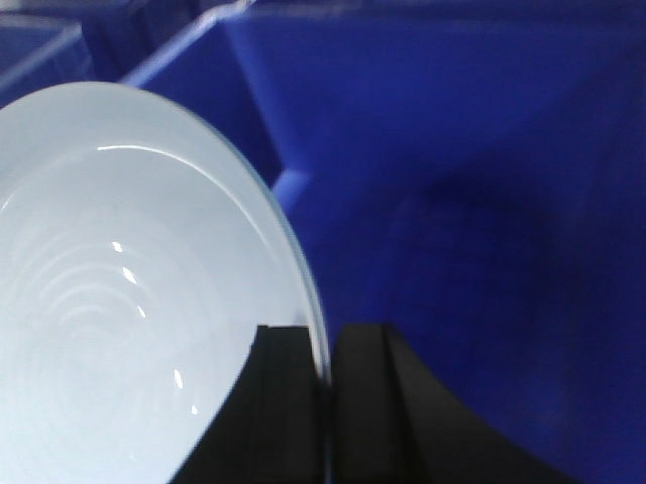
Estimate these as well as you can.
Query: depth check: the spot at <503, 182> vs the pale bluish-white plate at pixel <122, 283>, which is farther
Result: the spot at <503, 182>
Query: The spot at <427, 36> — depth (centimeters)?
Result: 39 centimeters
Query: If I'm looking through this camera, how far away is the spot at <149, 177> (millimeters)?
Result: 153 millimeters
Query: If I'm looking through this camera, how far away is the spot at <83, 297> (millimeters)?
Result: 165 millimeters
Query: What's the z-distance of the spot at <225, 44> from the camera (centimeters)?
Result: 47 centimeters
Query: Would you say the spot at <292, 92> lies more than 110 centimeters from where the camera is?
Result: no
